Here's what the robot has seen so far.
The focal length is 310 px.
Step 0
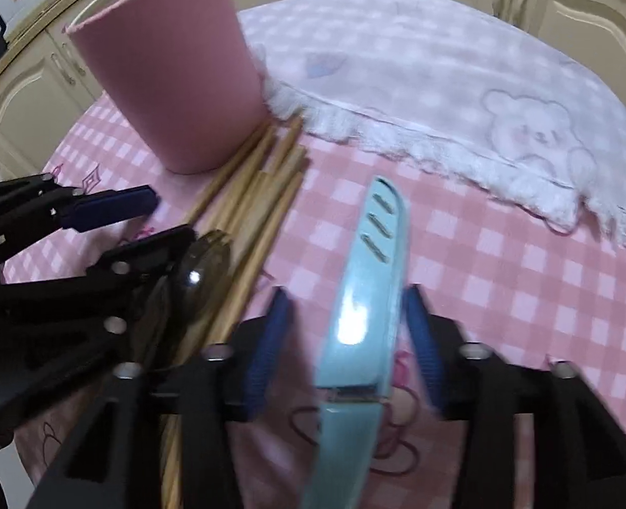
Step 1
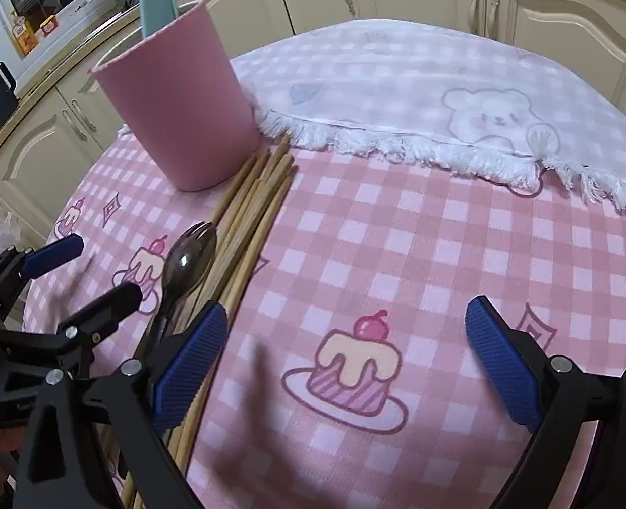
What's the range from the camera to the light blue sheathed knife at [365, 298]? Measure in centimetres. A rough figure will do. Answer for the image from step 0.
Somewhere near 12 cm.

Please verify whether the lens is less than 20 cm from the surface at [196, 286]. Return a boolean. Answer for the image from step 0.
True

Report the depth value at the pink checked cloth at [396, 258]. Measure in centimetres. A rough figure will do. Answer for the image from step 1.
It's about 14 cm away.

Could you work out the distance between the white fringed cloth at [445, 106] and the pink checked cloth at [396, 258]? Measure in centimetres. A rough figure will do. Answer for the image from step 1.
roughly 12 cm

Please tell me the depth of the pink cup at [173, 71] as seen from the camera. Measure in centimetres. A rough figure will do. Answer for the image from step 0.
Around 11 cm.

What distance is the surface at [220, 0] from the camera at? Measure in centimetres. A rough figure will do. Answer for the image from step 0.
Roughly 10 cm from the viewpoint.

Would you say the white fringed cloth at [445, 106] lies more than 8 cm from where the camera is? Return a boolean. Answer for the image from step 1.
True

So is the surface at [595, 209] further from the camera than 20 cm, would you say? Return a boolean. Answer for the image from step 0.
False

